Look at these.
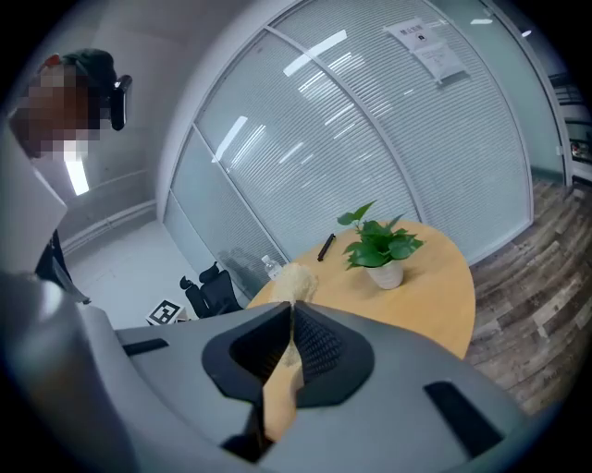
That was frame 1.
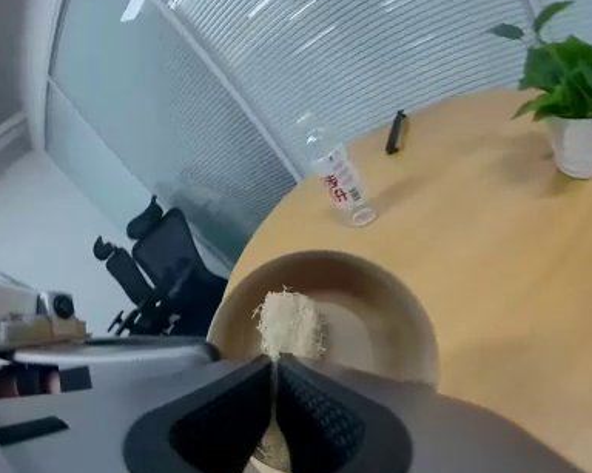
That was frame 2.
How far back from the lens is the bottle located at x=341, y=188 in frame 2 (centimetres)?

40.1

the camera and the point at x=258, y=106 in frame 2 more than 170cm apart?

Nope.

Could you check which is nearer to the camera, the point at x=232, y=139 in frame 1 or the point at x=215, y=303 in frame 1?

point at x=232, y=139 in frame 1

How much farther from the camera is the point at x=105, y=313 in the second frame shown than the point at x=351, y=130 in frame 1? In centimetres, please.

123.1

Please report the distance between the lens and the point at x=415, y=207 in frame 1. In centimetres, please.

68.6

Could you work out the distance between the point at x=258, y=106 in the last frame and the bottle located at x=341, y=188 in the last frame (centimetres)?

73.6

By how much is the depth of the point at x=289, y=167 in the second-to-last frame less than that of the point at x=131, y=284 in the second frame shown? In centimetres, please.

74.5

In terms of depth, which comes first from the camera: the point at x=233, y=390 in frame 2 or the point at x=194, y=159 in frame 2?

point at x=233, y=390 in frame 2

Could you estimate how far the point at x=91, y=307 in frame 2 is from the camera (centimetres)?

182.0

